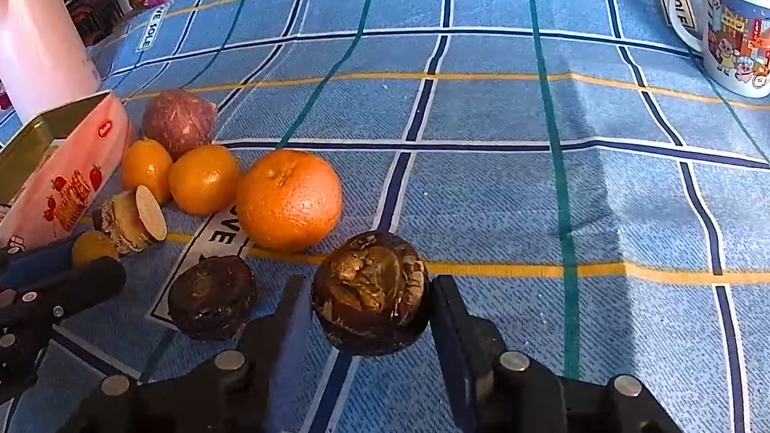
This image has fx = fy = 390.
- Would the larger orange at (x=290, y=192) turn out narrow enough for fingers spreading to 27 millimeters? Answer yes or no.
= no
- The dark brown round fruit at (x=371, y=287) stays where it is. Does the small orange at (x=205, y=175) need to be moved left or right to reach it?
= right
- Which way does the dark brown round fruit at (x=371, y=287) have to go in the picture to reach the small orange at (x=205, y=175)? Up or down?
= up
